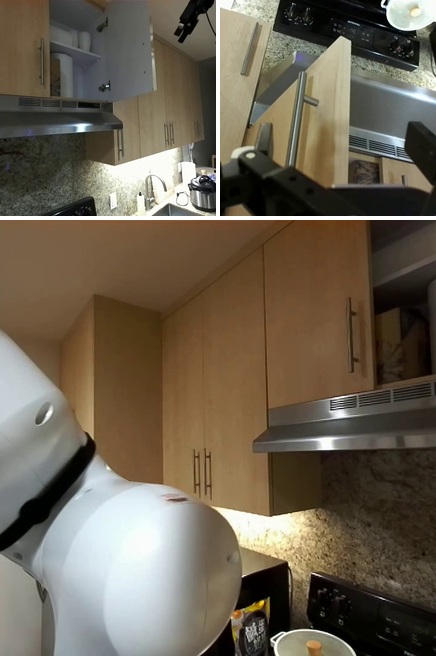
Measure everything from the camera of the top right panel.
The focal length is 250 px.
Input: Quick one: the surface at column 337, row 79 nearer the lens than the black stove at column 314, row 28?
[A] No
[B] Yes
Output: B
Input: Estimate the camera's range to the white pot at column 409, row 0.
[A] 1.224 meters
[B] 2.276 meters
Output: A
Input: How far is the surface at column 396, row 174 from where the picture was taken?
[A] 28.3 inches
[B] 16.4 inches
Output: A
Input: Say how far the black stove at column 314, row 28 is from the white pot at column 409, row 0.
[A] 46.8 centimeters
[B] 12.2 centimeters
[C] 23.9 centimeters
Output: A
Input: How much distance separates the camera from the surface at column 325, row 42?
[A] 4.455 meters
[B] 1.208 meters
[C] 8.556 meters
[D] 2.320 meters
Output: B
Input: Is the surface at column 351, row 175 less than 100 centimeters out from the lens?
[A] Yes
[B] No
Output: A
